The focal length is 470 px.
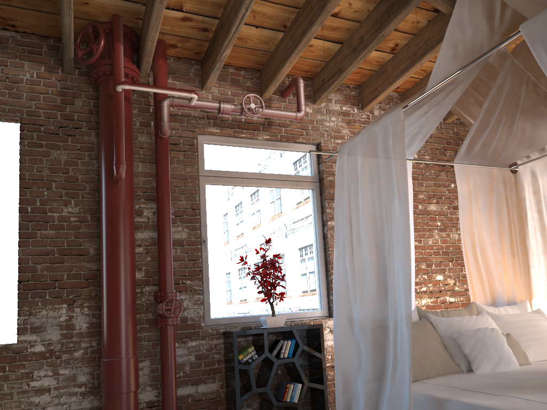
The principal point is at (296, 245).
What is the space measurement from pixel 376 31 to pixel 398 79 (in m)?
0.78

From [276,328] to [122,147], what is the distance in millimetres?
1930

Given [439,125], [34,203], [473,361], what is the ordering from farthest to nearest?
1. [439,125]
2. [34,203]
3. [473,361]

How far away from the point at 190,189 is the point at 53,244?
1.20 m

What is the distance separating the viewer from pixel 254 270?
4196 millimetres

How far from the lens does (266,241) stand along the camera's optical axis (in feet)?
14.1

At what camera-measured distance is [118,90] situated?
3619 mm

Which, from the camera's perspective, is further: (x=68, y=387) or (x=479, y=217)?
(x=479, y=217)

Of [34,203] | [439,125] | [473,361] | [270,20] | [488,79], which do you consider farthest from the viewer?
[439,125]

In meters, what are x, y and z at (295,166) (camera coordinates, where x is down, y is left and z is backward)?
(-0.81, 0.02, -4.83)

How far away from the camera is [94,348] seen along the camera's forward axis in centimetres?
373

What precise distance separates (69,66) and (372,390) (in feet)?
11.4

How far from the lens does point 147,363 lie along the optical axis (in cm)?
387

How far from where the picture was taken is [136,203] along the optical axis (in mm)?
4027

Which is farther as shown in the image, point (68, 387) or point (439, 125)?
point (439, 125)

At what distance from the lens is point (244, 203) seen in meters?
4.54

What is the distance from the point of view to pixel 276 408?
3966 millimetres

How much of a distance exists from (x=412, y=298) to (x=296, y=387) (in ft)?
4.30

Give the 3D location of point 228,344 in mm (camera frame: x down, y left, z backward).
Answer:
(838, 576, -4014)

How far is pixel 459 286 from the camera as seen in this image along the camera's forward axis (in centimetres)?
538

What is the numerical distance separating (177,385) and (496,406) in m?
2.64

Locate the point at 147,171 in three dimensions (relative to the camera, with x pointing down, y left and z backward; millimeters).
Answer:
(-651, 1304, -4108)

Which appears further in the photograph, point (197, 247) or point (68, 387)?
point (197, 247)
